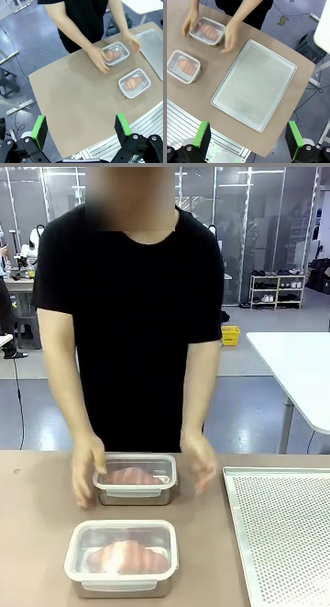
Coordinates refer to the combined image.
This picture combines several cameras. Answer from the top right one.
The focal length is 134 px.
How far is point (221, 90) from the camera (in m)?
0.684
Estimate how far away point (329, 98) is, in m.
1.592
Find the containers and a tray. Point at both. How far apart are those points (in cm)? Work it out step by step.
Containers: pixel (183, 66), depth ≈ 65.1 cm
Tray: pixel (254, 84), depth ≈ 69.2 cm
Gap in the image plane ≈ 38.8 cm
Depth gap = 69.2 − 65.1 = 4.1 cm
Total distance = √(gap in the image plane² + depth gap²) = √(38.8² + 4.1²) = 39.0 cm
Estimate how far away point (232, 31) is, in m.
0.581
